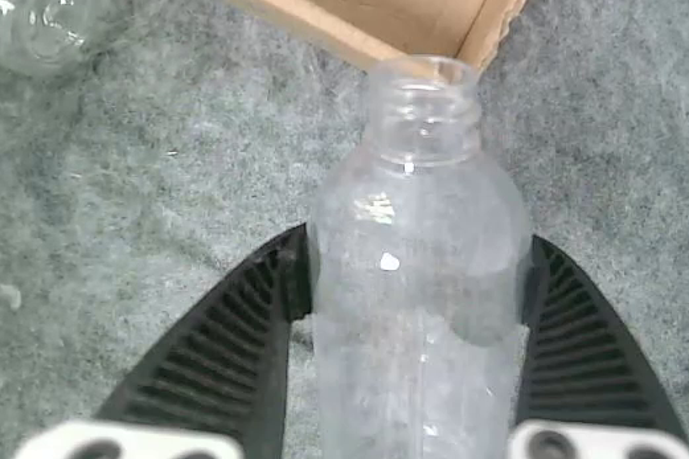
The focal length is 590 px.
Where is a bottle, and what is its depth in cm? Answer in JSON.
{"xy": [419, 225], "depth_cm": 11.7}
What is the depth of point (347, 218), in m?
0.12
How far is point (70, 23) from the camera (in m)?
0.20
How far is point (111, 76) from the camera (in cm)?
20.3
